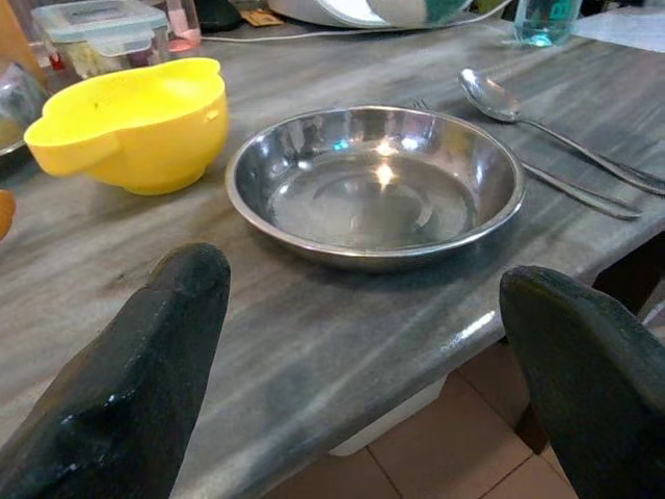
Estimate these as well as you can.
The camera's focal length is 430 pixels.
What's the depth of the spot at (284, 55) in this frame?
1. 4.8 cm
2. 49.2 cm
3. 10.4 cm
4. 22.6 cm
2. 49.2 cm
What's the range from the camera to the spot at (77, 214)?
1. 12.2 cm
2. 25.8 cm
2. 25.8 cm
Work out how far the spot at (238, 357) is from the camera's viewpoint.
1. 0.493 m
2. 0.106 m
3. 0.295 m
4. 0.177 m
4. 0.177 m
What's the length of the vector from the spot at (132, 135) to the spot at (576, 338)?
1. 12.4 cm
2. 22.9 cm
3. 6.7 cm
2. 22.9 cm
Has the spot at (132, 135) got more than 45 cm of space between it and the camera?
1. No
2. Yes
1. No
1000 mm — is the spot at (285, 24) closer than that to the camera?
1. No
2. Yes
2. Yes
